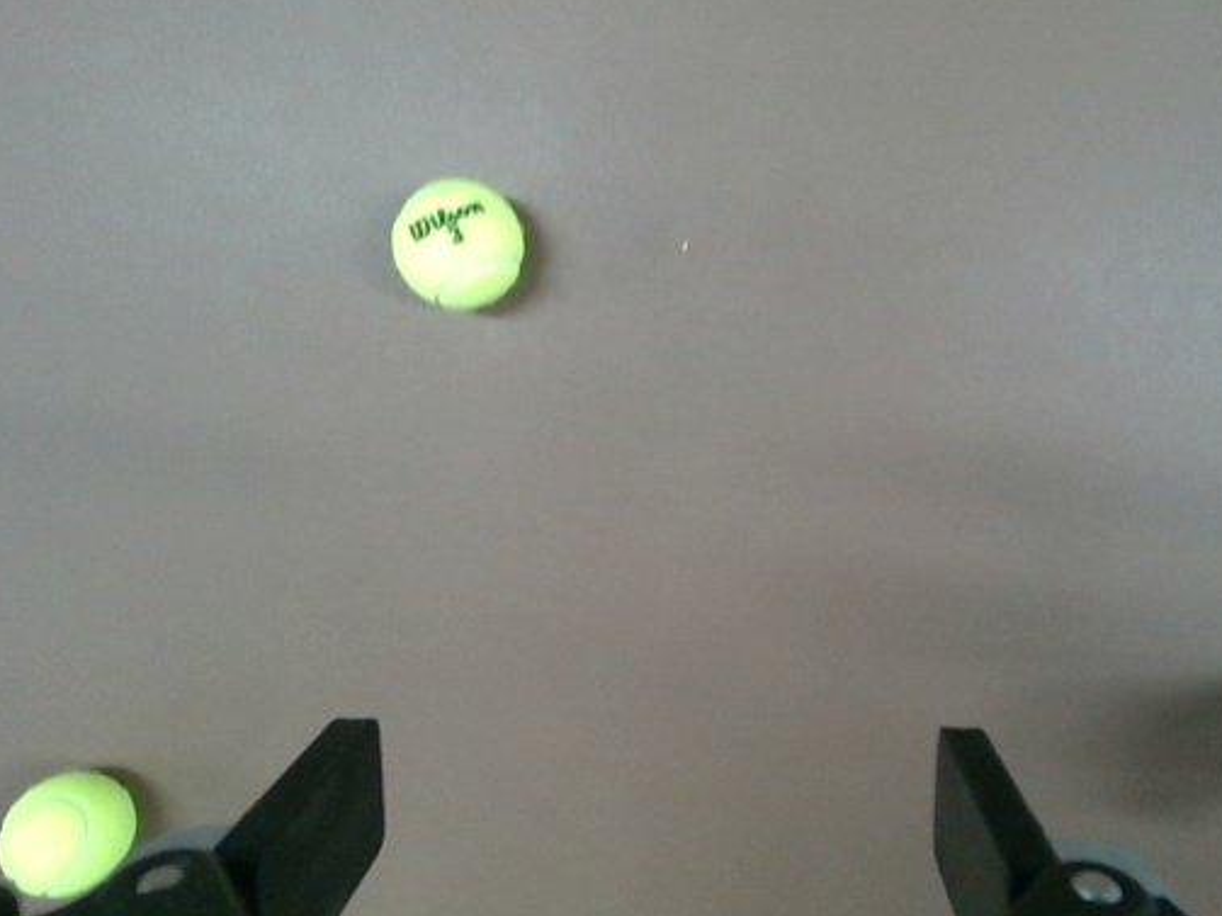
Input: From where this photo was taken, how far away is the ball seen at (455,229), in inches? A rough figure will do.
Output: around 19 inches
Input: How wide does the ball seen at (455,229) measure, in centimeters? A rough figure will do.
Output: around 7 centimeters
